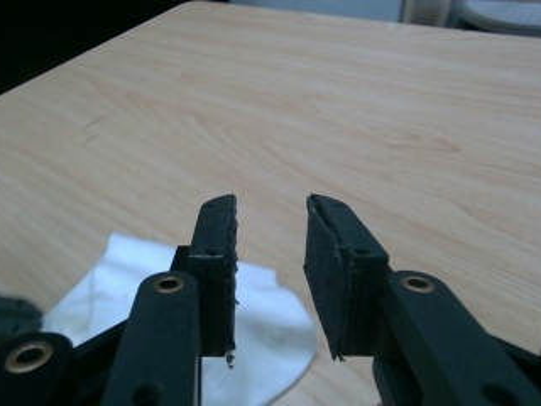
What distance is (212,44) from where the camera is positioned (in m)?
0.396

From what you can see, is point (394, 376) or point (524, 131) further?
point (524, 131)

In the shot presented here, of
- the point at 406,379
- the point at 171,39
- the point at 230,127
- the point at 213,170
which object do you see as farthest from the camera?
the point at 171,39

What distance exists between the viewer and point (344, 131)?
26.6 centimetres

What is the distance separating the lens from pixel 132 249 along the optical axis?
199 millimetres

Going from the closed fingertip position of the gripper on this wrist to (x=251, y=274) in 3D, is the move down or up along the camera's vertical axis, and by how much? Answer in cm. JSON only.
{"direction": "down", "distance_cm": 2.9}

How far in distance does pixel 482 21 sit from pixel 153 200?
1663mm

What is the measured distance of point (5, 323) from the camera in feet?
0.484

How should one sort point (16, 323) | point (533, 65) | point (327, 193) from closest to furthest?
point (16, 323) → point (327, 193) → point (533, 65)

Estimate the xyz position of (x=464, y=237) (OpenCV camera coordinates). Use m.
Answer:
(0.098, 0.018, 0.194)

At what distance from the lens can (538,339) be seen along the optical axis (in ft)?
0.512

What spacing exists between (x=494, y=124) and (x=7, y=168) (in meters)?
0.355

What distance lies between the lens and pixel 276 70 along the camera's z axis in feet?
1.122

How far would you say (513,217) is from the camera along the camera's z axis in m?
0.201

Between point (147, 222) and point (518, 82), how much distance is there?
0.291m

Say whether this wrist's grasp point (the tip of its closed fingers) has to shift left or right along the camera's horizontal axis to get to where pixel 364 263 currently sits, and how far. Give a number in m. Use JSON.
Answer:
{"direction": "right", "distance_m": 0.019}

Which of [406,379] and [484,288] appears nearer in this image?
[406,379]

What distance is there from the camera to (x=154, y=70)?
36.7 cm

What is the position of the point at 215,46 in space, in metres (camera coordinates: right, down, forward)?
(-0.060, -0.169, 0.393)

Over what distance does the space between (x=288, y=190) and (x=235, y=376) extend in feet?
0.379

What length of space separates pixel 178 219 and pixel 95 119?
0.512ft

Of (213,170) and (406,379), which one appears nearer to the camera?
(406,379)

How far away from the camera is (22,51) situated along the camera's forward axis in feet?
1.487

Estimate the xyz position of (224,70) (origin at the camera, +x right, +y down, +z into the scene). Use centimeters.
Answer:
(-4.5, -12.8, 35.0)

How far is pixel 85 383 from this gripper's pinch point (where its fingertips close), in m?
0.066

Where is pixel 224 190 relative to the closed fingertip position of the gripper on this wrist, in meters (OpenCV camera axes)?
(-0.030, -0.014, 0.119)

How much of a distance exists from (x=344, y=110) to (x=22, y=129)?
0.277m
